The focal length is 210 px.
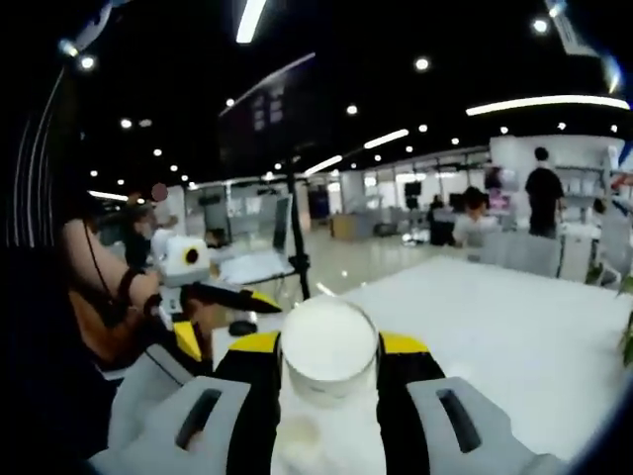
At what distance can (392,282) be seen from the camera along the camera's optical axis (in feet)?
2.841

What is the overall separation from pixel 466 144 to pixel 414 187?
6.285ft

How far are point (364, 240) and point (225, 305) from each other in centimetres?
507.5

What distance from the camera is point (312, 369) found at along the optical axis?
0.085 meters

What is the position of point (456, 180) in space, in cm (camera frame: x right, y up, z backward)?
(319.7, 149.3, -432.8)

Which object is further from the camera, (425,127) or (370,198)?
(370,198)

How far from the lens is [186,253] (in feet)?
0.766

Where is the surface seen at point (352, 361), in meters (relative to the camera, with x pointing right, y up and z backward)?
(0.012, -0.059, -0.090)

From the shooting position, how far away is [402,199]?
4.934 m

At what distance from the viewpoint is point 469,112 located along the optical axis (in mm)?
2392

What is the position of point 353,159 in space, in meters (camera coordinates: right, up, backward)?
(0.687, 2.110, -5.147)

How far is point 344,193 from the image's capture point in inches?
207.28

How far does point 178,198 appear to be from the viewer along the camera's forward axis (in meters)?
4.491

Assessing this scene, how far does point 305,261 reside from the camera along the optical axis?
2.800ft

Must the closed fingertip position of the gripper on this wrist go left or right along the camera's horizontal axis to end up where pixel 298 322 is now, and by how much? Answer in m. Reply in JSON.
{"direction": "left", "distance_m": 0.027}

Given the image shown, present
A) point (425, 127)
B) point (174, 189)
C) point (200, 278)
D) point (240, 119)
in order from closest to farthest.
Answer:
1. point (200, 278)
2. point (240, 119)
3. point (425, 127)
4. point (174, 189)

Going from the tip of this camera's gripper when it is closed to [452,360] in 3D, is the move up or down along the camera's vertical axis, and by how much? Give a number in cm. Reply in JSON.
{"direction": "down", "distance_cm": 21.2}

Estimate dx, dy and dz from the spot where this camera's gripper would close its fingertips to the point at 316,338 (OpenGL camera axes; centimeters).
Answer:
(-1.7, 0.4, 2.7)

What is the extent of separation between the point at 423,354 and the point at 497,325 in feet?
1.894

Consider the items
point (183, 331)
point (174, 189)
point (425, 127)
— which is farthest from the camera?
point (174, 189)

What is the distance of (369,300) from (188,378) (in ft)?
2.039

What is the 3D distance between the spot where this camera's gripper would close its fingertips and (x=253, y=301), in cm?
18.2

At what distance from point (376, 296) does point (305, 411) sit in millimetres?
529

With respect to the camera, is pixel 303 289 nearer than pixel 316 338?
No

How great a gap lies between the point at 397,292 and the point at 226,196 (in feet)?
17.251

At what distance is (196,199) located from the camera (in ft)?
15.425

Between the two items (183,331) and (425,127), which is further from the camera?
(425,127)
